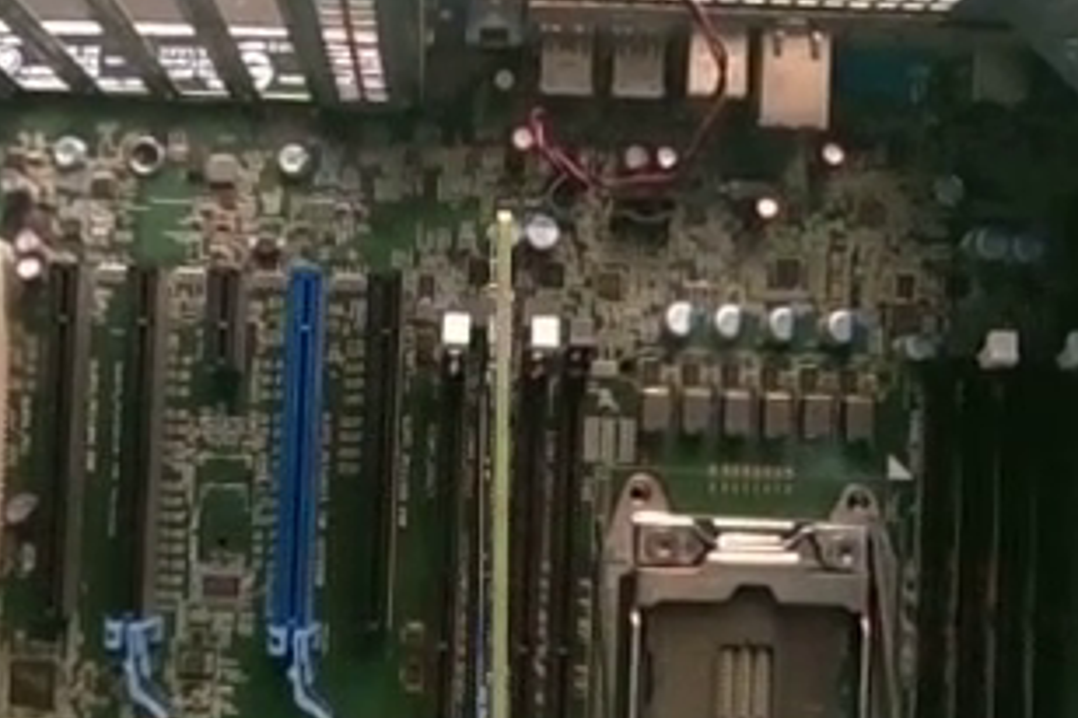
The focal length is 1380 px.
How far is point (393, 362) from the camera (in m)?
0.35
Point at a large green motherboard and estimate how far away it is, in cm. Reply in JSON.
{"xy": [330, 457], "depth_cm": 35.9}
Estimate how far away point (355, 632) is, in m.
0.36
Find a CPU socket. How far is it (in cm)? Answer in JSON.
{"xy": [740, 684], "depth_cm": 35.4}
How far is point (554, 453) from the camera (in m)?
0.36
